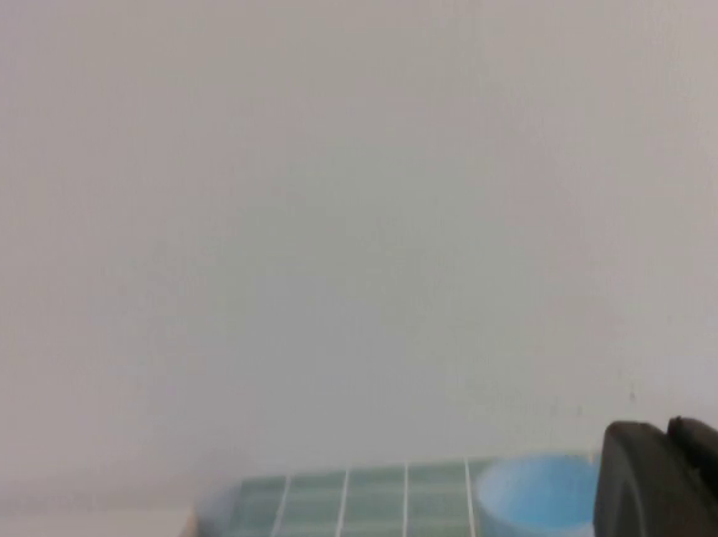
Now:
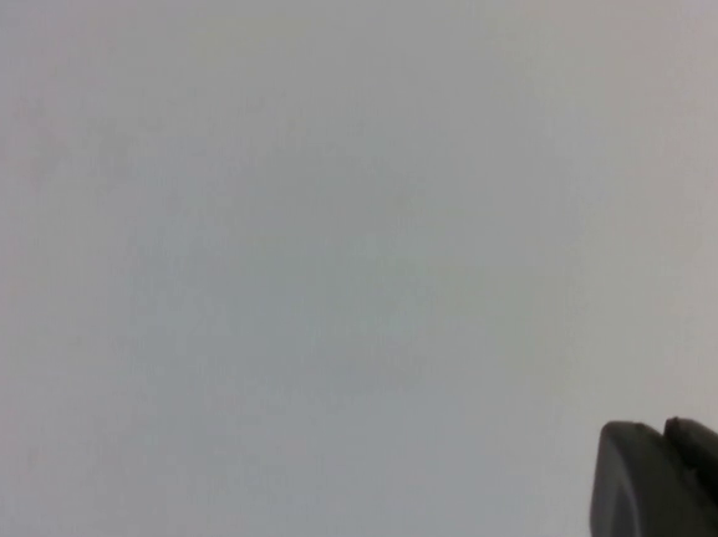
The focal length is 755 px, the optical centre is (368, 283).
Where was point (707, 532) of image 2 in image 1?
on the gripper
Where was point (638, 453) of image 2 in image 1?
on the gripper
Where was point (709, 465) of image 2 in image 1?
on the gripper
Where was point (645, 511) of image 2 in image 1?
on the gripper
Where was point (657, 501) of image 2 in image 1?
on the gripper
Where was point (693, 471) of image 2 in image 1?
on the gripper
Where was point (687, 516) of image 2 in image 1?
on the gripper
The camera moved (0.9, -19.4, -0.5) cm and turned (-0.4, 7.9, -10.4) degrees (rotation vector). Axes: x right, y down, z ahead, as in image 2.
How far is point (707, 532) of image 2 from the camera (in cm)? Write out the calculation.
In image 1: it moves with the camera, so can't triangulate
Depth ≈ 8.2 cm
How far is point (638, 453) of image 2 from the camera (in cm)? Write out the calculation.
In image 1: it moves with the camera, so can't triangulate
Depth ≈ 10.0 cm
